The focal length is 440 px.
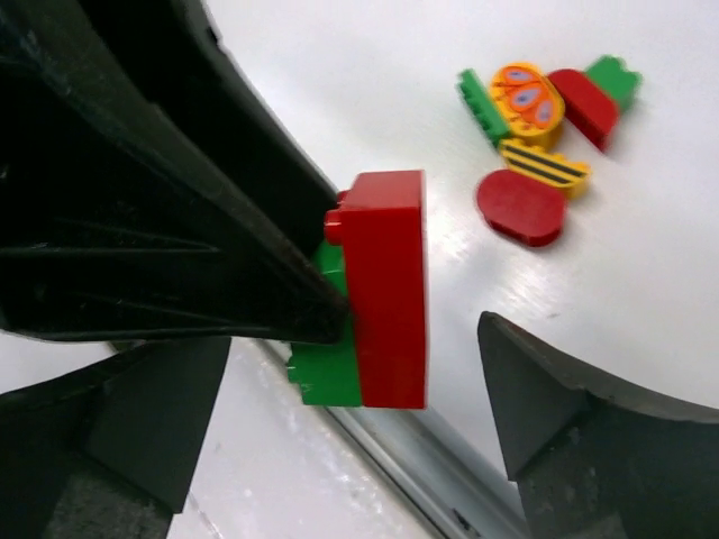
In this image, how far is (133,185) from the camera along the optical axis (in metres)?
0.098

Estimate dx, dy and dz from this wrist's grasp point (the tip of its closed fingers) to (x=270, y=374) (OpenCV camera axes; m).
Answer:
(-0.080, 0.074, 0.230)

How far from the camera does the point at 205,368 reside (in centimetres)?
12.7

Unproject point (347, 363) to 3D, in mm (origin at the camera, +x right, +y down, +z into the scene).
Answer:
(-6, 28, 129)

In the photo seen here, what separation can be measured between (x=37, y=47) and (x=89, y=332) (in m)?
0.063

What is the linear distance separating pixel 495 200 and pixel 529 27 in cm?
16.1

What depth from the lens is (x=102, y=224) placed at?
0.339 feet

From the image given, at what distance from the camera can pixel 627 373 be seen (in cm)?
28.4

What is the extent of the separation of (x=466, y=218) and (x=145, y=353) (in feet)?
0.919

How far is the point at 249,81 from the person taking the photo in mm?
465

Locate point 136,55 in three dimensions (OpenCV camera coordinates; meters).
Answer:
(-0.067, -0.060, 0.125)

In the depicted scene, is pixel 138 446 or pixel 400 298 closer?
pixel 138 446

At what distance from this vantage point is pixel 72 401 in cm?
7.4

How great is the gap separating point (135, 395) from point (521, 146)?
0.292m

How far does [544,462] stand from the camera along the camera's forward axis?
92 millimetres

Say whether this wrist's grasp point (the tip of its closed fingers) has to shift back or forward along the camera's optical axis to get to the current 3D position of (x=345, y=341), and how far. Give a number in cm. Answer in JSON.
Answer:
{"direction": "back", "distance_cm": 2.4}

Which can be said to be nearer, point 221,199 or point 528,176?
point 221,199

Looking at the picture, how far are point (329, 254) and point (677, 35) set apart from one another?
33.9cm

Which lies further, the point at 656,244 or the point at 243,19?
the point at 243,19

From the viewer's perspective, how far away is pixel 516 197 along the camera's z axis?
0.304m

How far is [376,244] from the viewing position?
0.109 meters

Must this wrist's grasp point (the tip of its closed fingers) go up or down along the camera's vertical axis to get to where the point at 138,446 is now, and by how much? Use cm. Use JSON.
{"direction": "down", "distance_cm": 1.9}

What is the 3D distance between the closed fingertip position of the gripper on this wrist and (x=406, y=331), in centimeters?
3.3

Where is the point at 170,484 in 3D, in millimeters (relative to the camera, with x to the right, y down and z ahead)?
(-48, 53, 105)

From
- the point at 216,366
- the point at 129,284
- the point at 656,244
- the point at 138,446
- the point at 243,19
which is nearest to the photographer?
the point at 138,446

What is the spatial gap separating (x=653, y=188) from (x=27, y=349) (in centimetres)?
65.8

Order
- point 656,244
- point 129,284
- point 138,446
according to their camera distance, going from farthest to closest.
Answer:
1. point 656,244
2. point 129,284
3. point 138,446
